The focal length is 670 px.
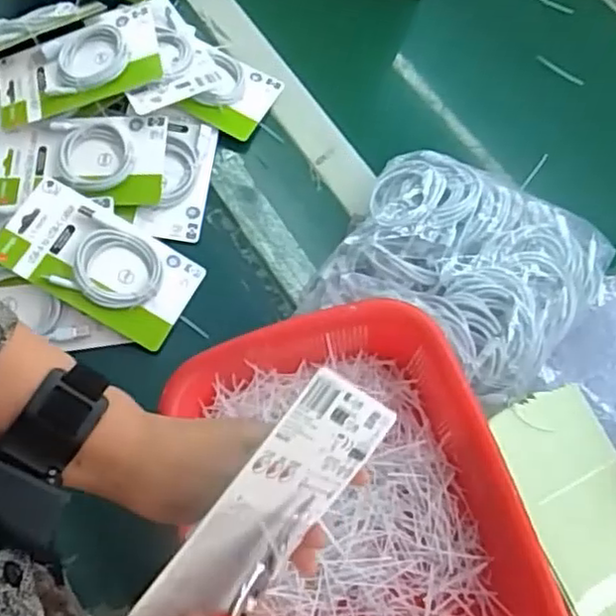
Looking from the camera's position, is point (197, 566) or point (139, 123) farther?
point (139, 123)

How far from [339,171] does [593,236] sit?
265 millimetres

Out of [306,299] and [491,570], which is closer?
[491,570]

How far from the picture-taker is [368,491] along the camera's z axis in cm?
55.5

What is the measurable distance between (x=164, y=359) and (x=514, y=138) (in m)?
0.707

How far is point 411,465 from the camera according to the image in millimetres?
554

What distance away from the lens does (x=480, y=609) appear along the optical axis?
53.3cm

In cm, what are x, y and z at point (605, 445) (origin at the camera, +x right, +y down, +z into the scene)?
(22.5, 10.4, 51.2)

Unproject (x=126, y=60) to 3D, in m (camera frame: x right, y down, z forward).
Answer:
(-0.186, -0.254, 0.687)

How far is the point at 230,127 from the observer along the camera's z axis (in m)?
0.728

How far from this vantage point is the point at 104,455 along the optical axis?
14.06 inches

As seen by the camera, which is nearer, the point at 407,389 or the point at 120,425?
the point at 120,425

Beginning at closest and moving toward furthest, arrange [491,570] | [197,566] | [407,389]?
[197,566] < [491,570] < [407,389]

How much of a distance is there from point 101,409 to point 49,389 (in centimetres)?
2.9

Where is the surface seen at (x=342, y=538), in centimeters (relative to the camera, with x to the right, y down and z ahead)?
(2.8, 18.6, 54.2)

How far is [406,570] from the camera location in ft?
1.764

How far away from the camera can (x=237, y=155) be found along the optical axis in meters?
0.729

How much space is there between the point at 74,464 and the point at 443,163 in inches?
18.10

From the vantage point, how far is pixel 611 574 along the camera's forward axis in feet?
1.572

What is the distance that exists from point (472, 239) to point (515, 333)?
0.345 feet

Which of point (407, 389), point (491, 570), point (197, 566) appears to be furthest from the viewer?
point (407, 389)

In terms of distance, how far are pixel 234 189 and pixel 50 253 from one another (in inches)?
7.89

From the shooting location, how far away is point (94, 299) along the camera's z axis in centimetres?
62.4
